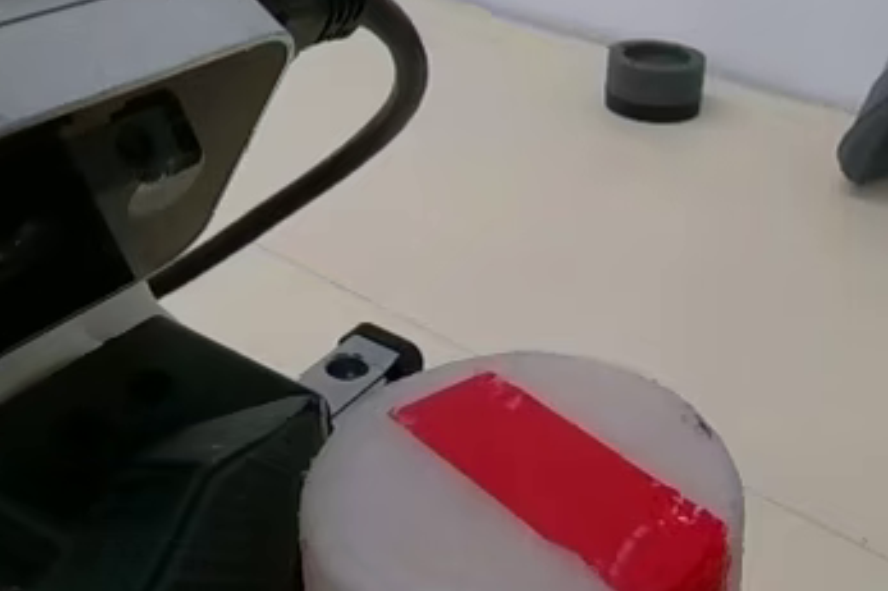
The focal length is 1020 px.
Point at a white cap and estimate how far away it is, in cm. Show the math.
Pixel: (525, 515)
Edge pixels: (305, 584), (738, 584)
Apparent size = 738 − 305 = 433 px
Actual size ≈ 4.0 cm
Distance = focal length × actual size / apparent size = 1020 × 4.0 / 433 = 9.4 cm
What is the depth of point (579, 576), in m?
0.088
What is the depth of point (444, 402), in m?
0.102
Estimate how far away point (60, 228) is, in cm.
10.4
